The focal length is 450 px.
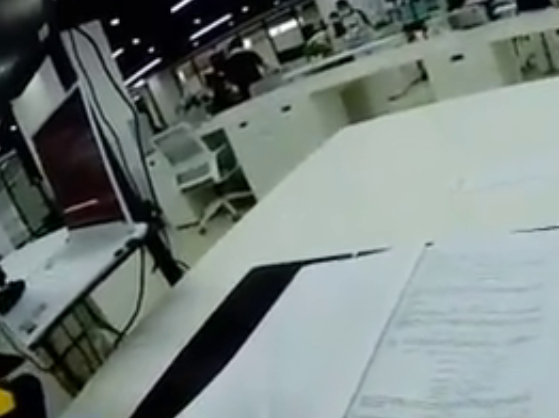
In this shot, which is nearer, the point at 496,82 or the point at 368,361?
the point at 368,361

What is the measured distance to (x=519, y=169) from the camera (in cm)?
57.6

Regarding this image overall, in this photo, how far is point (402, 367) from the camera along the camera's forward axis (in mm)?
337

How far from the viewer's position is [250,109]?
120.51 inches

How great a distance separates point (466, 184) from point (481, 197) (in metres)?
0.061

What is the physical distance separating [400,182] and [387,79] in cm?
354.1

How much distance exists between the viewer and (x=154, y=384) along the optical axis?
519 millimetres

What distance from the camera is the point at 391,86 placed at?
4.190 m

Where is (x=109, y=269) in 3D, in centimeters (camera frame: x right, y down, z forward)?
(-25.6, 8.3, 63.5)

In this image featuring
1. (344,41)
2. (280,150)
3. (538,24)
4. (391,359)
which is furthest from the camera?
(344,41)

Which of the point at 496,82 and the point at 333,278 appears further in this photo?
the point at 496,82

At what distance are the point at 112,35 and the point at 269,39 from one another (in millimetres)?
2170

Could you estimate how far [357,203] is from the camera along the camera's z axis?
732mm

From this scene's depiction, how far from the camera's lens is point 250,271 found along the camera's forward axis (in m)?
0.683

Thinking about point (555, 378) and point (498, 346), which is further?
point (498, 346)

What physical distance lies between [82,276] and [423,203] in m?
0.522

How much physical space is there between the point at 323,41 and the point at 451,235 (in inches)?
218.29

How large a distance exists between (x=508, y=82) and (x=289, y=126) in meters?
1.409

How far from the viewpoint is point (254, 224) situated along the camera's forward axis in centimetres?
87.7

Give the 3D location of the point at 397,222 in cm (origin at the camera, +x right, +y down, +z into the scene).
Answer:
(16.1, 1.8, 60.1)

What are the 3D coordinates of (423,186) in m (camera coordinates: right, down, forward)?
(0.221, -0.037, 0.672)

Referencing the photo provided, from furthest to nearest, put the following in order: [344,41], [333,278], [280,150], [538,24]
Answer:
1. [344,41]
2. [280,150]
3. [538,24]
4. [333,278]

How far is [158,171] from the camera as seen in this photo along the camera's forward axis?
3.665 m
